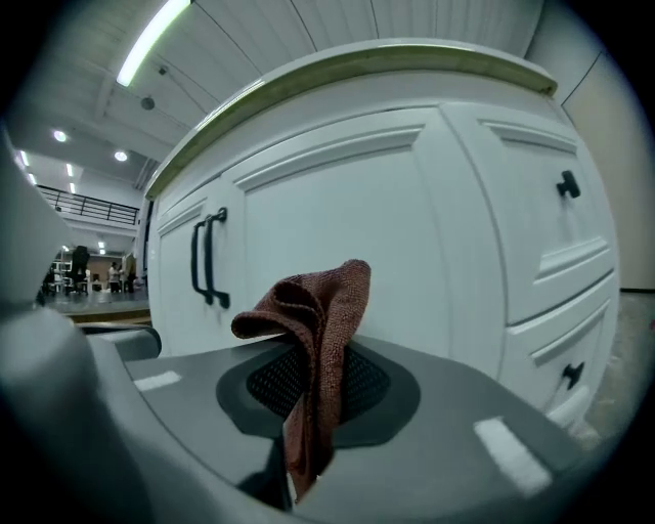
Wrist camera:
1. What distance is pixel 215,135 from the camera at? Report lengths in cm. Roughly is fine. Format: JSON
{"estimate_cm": 19}
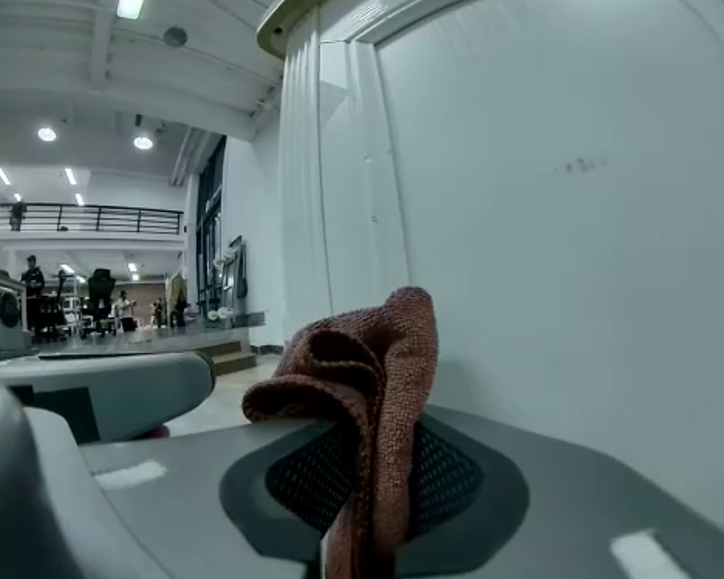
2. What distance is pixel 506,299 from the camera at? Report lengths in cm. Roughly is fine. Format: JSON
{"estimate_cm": 8}
